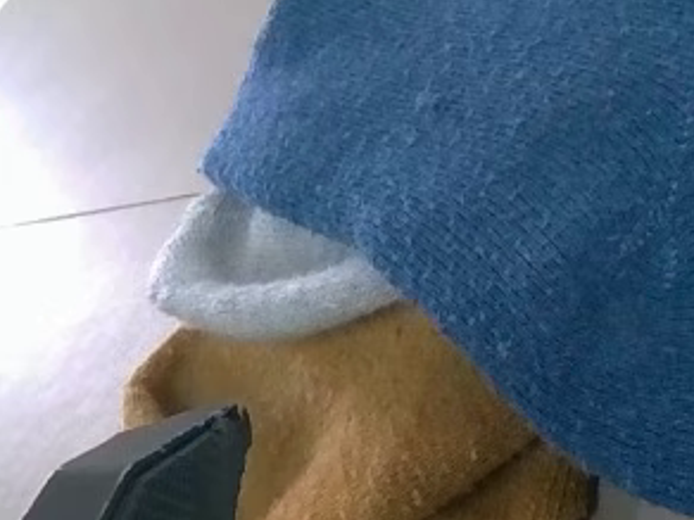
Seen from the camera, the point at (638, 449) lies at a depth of 3.6 inches.
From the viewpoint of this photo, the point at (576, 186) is 4.2 inches away.
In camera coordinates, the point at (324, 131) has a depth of 6.1 inches.
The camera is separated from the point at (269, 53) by 7.3 inches.
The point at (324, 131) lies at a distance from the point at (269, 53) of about 1.5 inches.
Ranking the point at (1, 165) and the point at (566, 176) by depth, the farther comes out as the point at (1, 165).
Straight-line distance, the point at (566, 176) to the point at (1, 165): 14.6 inches.
